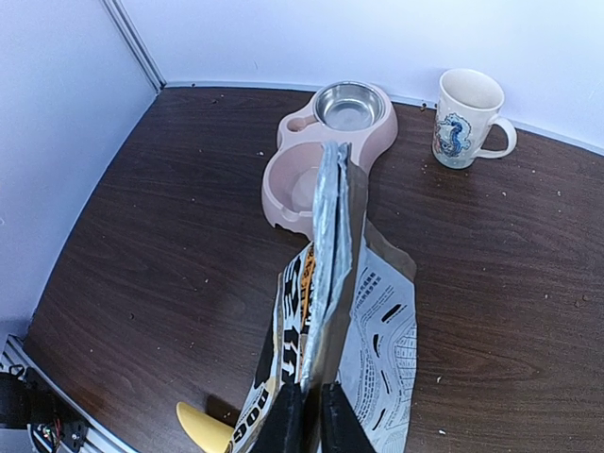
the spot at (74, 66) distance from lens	50.2 centimetres
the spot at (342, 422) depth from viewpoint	6.8 centimetres
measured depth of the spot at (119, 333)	42.8 centimetres
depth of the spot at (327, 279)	10.6 centimetres
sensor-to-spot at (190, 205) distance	51.9 centimetres
